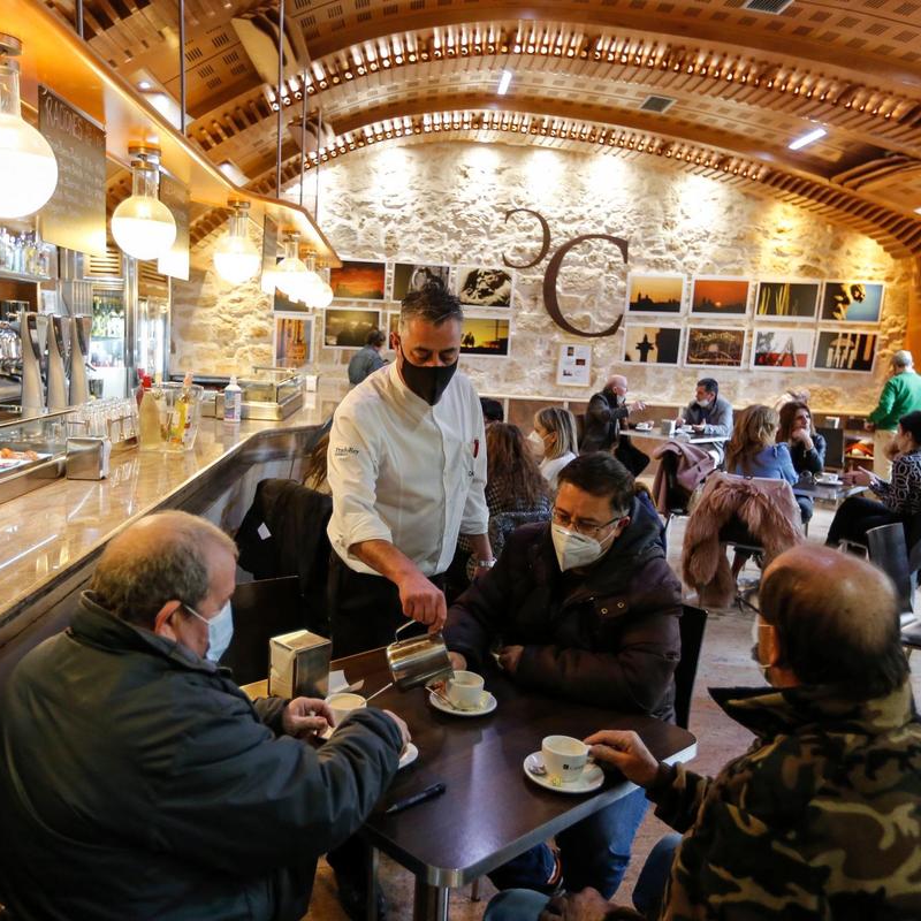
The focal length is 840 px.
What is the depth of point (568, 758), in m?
1.756
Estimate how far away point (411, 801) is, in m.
1.647
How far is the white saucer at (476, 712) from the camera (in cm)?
207.6
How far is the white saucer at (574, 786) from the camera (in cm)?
176.1
